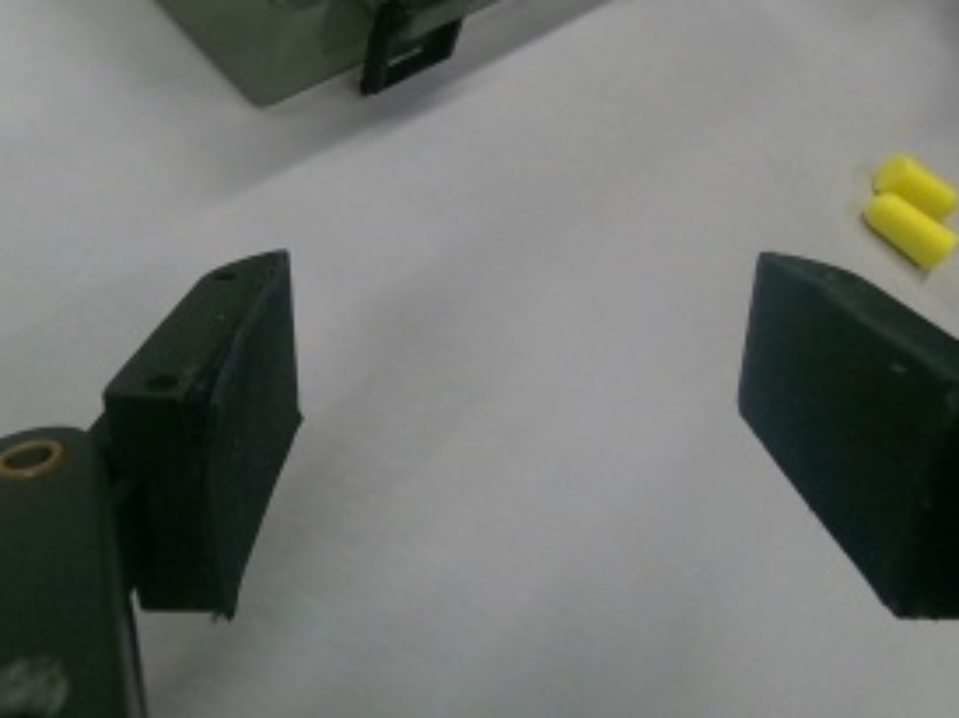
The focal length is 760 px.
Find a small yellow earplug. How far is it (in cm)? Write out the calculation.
Pixel: (922, 236)
Endpoints: (872, 200), (947, 257)
Size in the image = √((947 − 872)² + (257 − 200)²) = 94 px
Actual size ≈ 2.6 cm
Distance = focal length × actual size / size in the image = 760 × 2.6 / 94 = 21.0 cm
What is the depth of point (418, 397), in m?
0.15
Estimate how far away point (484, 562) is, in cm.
13.7
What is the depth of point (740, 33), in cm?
25.3
